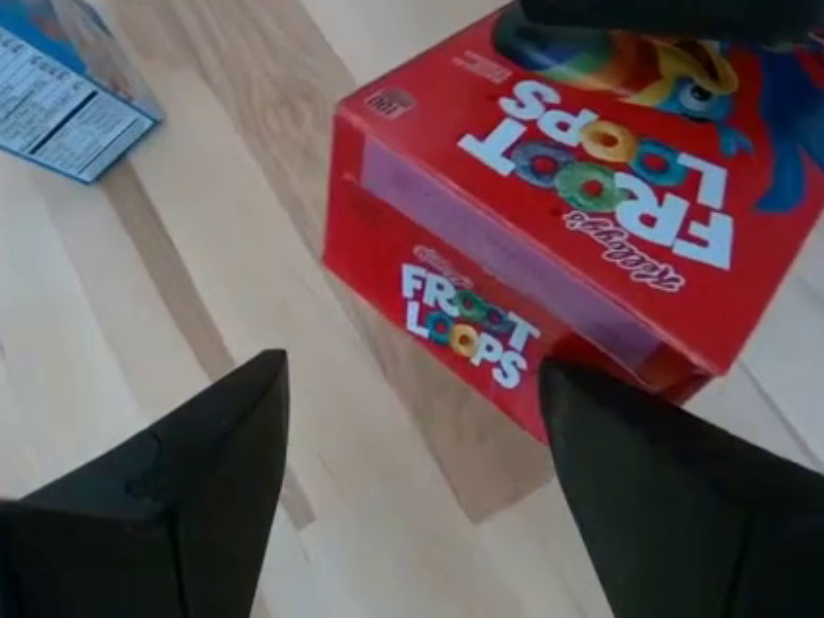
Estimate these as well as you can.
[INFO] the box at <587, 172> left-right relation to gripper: Right
